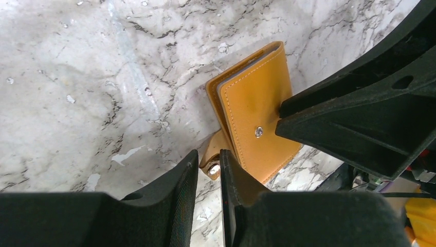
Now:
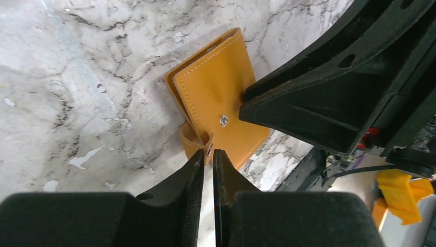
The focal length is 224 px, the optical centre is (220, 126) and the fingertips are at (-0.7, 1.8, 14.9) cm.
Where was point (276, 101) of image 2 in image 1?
[317, 118]
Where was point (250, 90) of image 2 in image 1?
[287, 104]
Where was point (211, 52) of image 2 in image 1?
[255, 64]
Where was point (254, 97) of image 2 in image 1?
[294, 113]
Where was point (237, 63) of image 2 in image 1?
[277, 76]
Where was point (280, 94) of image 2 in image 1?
[323, 112]
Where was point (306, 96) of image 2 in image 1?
[351, 116]
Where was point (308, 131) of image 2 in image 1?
[349, 152]
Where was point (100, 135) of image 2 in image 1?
[142, 135]
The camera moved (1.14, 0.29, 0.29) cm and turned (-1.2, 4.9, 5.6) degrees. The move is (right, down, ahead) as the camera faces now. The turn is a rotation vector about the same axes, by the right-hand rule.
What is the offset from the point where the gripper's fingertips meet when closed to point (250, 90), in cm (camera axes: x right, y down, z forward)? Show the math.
Match in image 1: (287, 104)
Lens distortion: small
With the camera's turn undone = (287, 104) rotated by (1.2, -4.9, -5.6) degrees = (264, 94)
Shift in x = 264 - 250 = 14 px
Pixels from centre = 264 - 220 = 44 px
Depth = (focal length · move right - pixels from centre · move ahead) / shift = (224 · 1.14 - 44 · 0.29) / 14 = (255.36 - 12.76) / 14 = 242.6 / 14 = 17.3 cm
Right of the camera = (x - centre x) · depth / focal length = (250 - 220) · 17.3 / 224 = 2.3 cm
Down from the camera = (y - centre y) · depth / focal length = (90 - 126) · 17.3 / 224 = -2.8 cm
Offset = (right, down, depth) - fingertips = (2.3, -2.8, 17.3) - (-0.7, 1.8, 14.9) = (3.0, -4.6, 2.4) cm
Between the fingers? no
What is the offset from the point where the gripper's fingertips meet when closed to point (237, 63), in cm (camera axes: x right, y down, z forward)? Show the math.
Match in image 1: (277, 76)
Lens distortion: small
With the camera's turn undone = (277, 76) rotated by (1.2, -4.9, -5.6) degrees = (252, 68)
Shift in x = 252 - 237 = 15 px
Pixels from centre = 252 - 220 = 32 px
Depth = (focal length · move right - pixels from centre · move ahead) / shift = (224 · 1.14 - 32 · 0.29) / 15 = (255.36 - 9.28) / 15 = 246.08 / 15 = 16.4 cm
Right of the camera = (x - centre x) · depth / focal length = (237 - 220) · 16.4 / 224 = 1.2 cm
Down from the camera = (y - centre y) · depth / focal length = (63 - 126) · 16.4 / 224 = -4.6 cm
Offset = (right, down, depth) - fingertips = (1.2, -4.6, 16.4) - (-0.7, 1.8, 14.9) = (1.9, -6.4, 1.5) cm
Between the fingers? no
